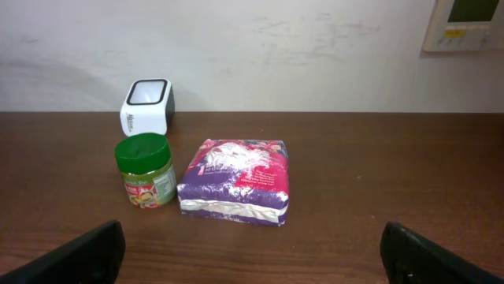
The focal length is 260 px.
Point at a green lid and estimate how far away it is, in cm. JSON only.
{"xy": [142, 151], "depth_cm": 31.3}
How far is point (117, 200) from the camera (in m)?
0.36
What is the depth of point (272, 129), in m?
0.55
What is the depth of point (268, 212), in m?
0.30
